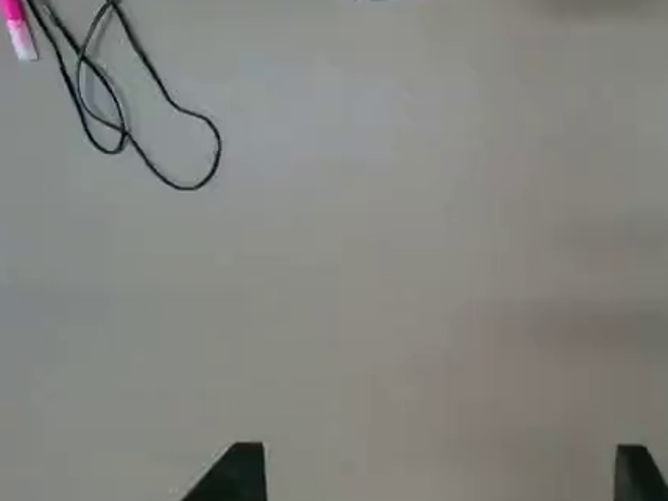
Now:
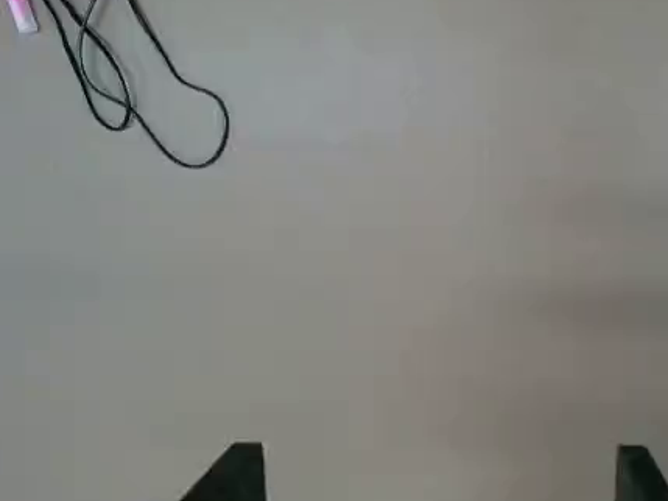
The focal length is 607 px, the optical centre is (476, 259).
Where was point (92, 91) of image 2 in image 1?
[88, 116]
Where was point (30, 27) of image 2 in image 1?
[29, 55]
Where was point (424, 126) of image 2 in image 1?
[410, 149]
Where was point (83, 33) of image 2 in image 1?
[81, 61]
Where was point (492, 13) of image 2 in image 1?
[476, 40]
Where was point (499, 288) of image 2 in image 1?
[484, 307]
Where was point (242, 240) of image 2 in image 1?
[232, 261]
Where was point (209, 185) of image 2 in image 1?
[201, 207]
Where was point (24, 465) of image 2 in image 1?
[11, 488]
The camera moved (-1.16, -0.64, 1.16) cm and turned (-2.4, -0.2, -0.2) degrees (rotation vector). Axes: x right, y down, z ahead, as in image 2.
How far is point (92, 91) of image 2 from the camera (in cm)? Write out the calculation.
Same point in image 1: (88, 116)
Lens distortion: small
With the camera's turn undone = (88, 116) rotated by (2.4, 0.2, 0.2) degrees = (87, 88)
Parallax in x = 87 − 92 = -5 px, too small to triangulate
Depth by eye ≈ 57.8 cm
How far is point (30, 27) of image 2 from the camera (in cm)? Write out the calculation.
Same point in image 1: (29, 55)
Lens distortion: small
With the camera's turn undone = (29, 55) rotated by (2.4, 0.2, 0.2) degrees = (26, 25)
Parallax in x = 26 − 30 = -4 px, too small to triangulate
Depth by eye ≈ 56.4 cm
